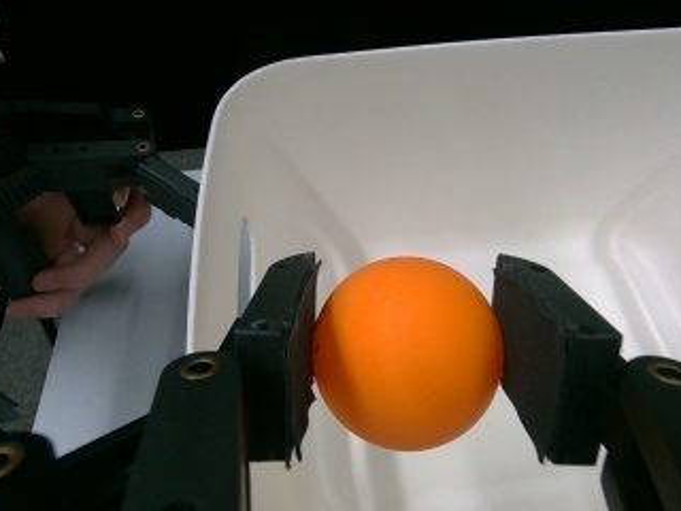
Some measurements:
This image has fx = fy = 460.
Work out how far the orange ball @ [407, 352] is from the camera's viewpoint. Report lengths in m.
0.083 metres from the camera.

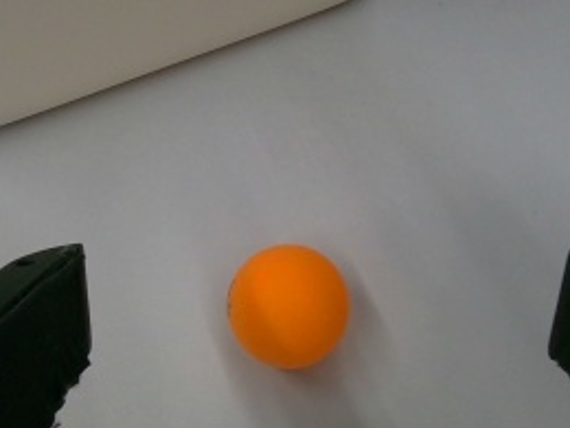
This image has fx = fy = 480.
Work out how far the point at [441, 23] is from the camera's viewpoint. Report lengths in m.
0.241 metres from the camera.

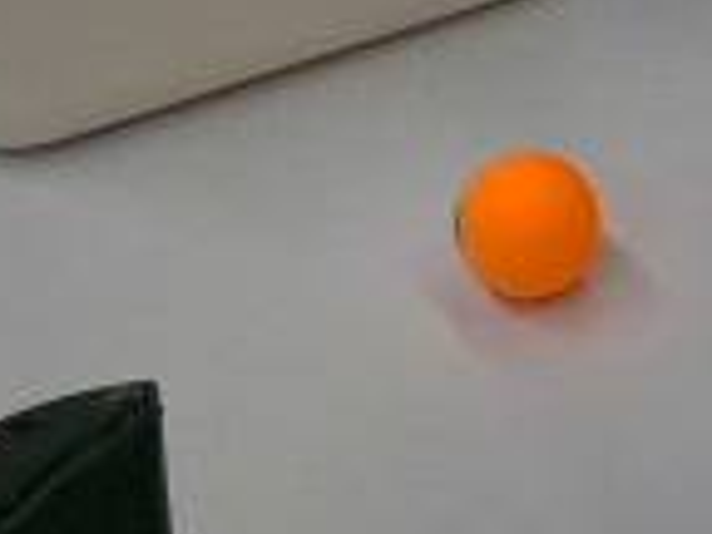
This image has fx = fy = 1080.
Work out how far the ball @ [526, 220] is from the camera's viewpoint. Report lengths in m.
0.278 metres from the camera.

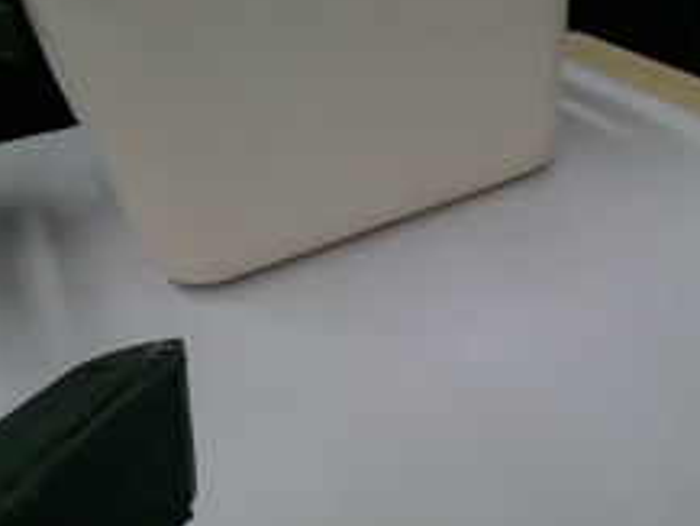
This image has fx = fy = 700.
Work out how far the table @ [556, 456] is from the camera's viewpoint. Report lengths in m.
0.243 metres from the camera.

